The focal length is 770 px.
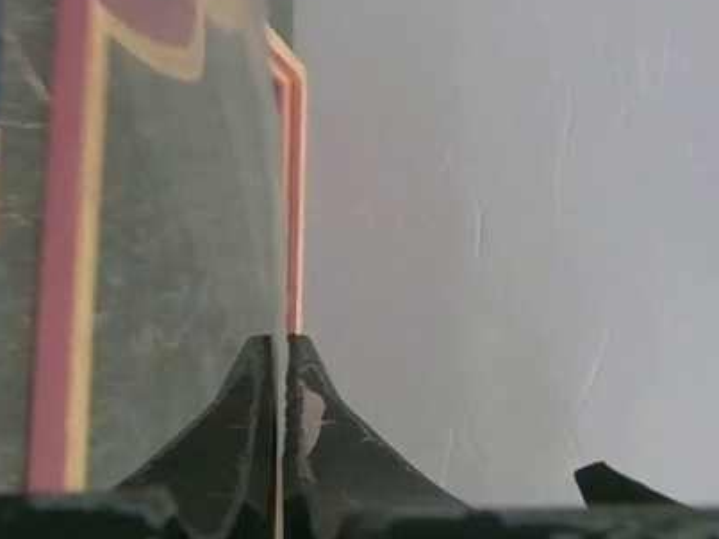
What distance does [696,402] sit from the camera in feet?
2.171

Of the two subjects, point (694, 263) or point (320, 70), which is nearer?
point (694, 263)

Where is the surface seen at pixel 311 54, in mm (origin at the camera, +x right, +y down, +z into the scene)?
(-49, -213, 760)

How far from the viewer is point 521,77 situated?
2.330ft

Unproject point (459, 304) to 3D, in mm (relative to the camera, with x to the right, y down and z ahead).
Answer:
(89, 32, 713)

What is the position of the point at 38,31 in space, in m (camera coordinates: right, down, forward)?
(-0.152, -0.112, 0.349)

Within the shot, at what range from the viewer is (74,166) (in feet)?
1.168

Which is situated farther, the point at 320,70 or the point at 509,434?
the point at 320,70

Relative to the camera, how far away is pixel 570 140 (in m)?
0.697

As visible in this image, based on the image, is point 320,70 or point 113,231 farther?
point 320,70

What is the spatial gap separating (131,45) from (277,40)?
0.234 m

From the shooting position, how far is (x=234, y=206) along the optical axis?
57.2 cm

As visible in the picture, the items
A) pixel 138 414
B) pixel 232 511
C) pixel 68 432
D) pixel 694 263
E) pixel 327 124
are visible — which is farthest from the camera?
pixel 327 124

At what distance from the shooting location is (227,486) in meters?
0.079

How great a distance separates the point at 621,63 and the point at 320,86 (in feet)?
0.901

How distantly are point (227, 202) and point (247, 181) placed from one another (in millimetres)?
43

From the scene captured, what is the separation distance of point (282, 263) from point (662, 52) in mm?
373

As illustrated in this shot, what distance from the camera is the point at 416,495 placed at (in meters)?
0.077

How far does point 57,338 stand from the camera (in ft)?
1.130

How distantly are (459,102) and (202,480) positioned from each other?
67.4 centimetres

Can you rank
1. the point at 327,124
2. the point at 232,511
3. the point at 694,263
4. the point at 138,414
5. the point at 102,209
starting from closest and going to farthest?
the point at 232,511, the point at 102,209, the point at 138,414, the point at 694,263, the point at 327,124

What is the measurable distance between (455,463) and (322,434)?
25.07 inches

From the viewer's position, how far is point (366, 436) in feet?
0.319
